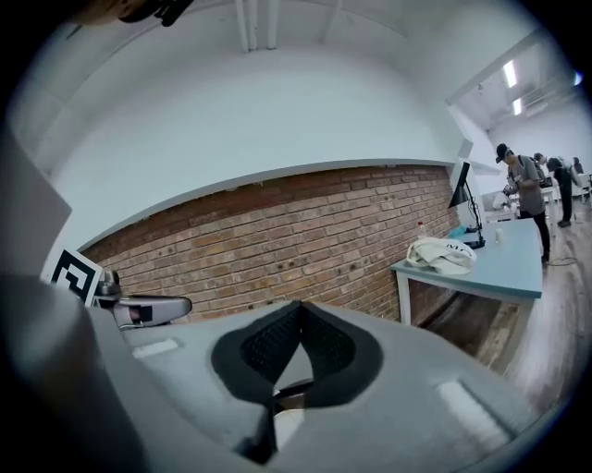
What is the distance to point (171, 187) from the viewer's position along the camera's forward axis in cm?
52.8

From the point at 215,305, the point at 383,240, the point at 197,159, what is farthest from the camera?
the point at 383,240

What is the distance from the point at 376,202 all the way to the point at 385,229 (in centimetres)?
18.5

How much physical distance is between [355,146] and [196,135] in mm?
878

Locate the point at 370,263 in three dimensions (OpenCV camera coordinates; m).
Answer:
(0.444, 0.190, 0.805)

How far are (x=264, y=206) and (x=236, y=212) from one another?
0.499ft

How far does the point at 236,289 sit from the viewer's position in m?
0.680

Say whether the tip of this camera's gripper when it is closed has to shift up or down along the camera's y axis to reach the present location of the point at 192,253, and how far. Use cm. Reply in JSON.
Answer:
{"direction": "down", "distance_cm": 5.8}

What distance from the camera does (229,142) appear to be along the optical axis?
0.584m

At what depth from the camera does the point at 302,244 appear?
2.456 ft

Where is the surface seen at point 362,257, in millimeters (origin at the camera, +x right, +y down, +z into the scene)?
(382, 146, 799)

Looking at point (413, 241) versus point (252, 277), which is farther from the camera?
point (413, 241)

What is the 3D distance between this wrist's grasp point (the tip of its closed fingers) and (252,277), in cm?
66.3

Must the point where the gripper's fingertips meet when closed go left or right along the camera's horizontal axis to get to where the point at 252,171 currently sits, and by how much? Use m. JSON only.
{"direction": "left", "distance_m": 0.208}

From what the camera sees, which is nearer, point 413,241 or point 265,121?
point 265,121

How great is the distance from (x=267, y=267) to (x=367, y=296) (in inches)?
25.28

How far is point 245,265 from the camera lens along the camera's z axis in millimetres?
696

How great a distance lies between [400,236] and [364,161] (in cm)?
57.4

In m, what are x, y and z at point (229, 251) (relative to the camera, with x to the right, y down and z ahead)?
(-0.363, 0.097, 0.687)

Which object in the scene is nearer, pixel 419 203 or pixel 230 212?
pixel 230 212

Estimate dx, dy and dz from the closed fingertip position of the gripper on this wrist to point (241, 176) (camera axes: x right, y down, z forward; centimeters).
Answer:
(-25.4, -31.1, 48.1)

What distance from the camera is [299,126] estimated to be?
64.2cm

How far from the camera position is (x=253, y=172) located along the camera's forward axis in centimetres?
59.4

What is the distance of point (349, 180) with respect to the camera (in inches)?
32.10

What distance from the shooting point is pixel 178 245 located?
639 mm

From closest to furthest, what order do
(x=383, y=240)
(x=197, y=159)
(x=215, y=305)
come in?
(x=197, y=159) < (x=215, y=305) < (x=383, y=240)
